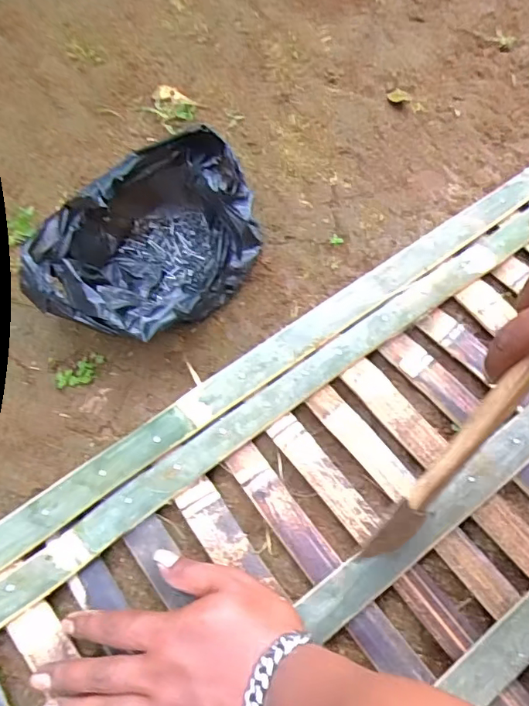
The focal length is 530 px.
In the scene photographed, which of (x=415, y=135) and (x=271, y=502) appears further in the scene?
(x=415, y=135)

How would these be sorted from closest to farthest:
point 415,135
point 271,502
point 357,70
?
point 271,502
point 415,135
point 357,70

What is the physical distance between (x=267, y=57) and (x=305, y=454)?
1.728ft

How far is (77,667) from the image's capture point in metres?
0.354

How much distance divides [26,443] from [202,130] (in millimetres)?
305

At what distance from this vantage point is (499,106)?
0.628 metres

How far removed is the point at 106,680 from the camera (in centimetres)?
34.3

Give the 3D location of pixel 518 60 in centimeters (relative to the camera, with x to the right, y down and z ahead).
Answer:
(31.4, -36.1, 66.0)

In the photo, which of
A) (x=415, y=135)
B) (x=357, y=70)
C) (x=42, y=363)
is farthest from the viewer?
(x=357, y=70)

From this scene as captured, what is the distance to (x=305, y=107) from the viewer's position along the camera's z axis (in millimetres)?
640

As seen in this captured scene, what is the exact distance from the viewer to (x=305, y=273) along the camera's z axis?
20.70 inches

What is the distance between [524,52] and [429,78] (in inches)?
5.06

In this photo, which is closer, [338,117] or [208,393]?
[208,393]

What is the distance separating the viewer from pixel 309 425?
460 millimetres

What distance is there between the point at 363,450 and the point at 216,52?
562 millimetres

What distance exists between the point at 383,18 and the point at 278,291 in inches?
17.86

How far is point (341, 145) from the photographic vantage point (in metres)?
0.604

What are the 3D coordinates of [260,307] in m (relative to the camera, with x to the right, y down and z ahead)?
(-0.004, -0.043, 0.512)

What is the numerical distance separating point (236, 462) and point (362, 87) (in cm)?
49.4

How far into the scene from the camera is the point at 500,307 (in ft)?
1.609

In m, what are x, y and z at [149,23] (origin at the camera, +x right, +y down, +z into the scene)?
(-0.158, -0.453, 0.736)

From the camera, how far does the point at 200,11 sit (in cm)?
73.5

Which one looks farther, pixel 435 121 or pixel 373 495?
pixel 435 121
